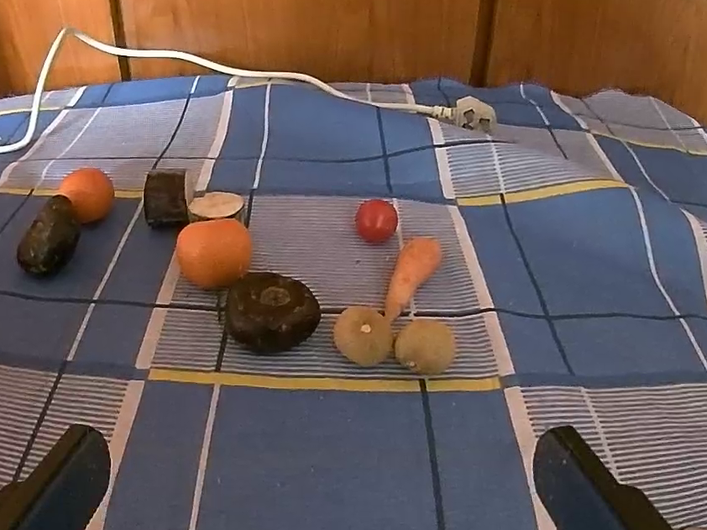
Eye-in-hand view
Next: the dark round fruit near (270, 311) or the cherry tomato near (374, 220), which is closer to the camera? The dark round fruit, it seems.
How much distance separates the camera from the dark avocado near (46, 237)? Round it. I'd estimate 26 centimetres.
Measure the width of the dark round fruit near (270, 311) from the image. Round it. Around 5 centimetres across.
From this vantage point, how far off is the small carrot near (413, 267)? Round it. 27 centimetres, roughly.
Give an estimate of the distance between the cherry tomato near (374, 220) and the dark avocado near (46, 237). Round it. 19 centimetres or so.
